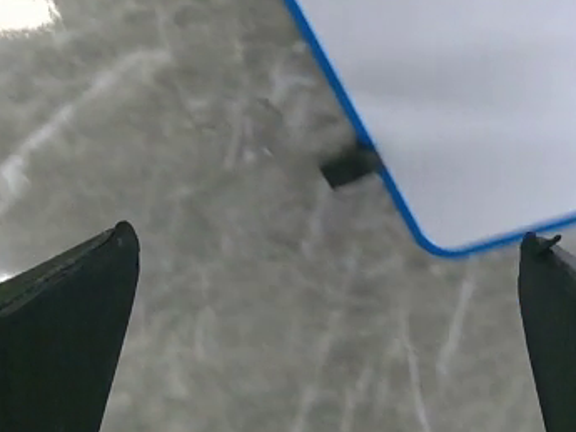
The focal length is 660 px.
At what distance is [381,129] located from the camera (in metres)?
0.33

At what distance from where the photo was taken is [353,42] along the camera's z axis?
305mm

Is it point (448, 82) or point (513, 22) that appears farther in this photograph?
point (448, 82)

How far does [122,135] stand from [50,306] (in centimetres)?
22.0

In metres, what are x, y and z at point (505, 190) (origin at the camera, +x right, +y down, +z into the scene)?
(0.109, -0.013, 0.319)

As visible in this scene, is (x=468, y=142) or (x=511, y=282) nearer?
(x=468, y=142)

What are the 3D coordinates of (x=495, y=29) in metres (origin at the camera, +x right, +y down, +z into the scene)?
(0.091, -0.082, 0.275)

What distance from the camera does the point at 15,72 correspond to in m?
0.30

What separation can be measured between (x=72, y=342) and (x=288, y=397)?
26.9 cm

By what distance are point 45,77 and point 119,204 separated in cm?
6.8

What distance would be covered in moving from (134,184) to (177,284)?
0.185ft

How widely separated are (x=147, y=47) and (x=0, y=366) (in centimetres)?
24.2

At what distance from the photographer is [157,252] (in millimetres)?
339

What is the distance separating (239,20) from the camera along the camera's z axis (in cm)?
32.4

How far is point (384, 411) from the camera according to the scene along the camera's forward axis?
1.297 ft

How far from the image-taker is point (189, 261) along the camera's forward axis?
34.4cm

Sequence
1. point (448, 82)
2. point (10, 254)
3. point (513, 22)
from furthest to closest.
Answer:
point (10, 254) > point (448, 82) > point (513, 22)

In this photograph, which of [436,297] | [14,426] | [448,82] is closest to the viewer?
[14,426]

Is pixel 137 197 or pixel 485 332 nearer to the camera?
pixel 137 197

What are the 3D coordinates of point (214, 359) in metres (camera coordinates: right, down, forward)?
(-0.038, 0.076, 0.359)

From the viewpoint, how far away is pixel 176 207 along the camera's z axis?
336mm

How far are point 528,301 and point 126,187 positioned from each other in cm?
23.3

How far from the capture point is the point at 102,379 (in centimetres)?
13.6
